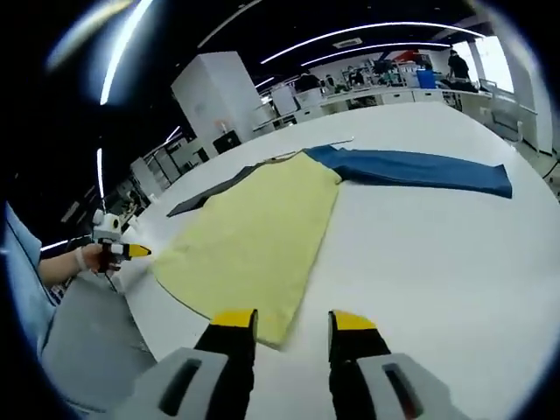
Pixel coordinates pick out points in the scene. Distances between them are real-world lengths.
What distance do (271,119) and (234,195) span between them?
251.9 centimetres

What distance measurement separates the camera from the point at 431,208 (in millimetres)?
162

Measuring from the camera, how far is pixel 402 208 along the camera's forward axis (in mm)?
184

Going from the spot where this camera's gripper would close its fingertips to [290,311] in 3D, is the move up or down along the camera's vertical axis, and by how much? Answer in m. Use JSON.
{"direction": "down", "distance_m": 0.022}

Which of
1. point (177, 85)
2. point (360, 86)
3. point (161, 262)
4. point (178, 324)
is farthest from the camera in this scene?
point (360, 86)

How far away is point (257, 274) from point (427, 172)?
27.3cm

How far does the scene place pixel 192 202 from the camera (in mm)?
563

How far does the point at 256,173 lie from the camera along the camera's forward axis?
458 millimetres

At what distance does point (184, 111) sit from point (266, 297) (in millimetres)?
3879

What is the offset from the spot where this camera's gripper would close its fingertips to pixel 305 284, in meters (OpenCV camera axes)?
(0.004, 0.003, 0.040)

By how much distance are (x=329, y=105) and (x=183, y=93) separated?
2.638m

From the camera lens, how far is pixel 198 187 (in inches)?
28.22

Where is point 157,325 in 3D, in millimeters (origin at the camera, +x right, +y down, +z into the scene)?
(-204, 156, 196)

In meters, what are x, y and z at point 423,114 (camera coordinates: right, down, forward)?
(0.472, -0.386, 0.434)

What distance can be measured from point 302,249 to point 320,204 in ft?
0.275

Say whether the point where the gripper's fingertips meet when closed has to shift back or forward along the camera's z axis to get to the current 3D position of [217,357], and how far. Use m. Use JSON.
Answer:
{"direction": "back", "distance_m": 0.076}

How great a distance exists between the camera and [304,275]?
0.173 meters

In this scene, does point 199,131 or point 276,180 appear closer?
point 276,180

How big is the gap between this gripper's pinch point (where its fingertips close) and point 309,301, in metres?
0.029

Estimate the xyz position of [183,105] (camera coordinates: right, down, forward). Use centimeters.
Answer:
(-202.9, -225.0, 253.3)

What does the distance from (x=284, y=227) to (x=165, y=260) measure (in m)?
0.290

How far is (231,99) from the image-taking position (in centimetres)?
237.2

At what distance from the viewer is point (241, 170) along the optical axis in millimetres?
547

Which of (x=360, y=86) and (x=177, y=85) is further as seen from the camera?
(x=360, y=86)

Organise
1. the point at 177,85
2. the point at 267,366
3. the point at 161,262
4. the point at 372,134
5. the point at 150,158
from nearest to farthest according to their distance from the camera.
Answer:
the point at 267,366, the point at 161,262, the point at 372,134, the point at 177,85, the point at 150,158

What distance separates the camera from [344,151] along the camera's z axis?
14.43 inches
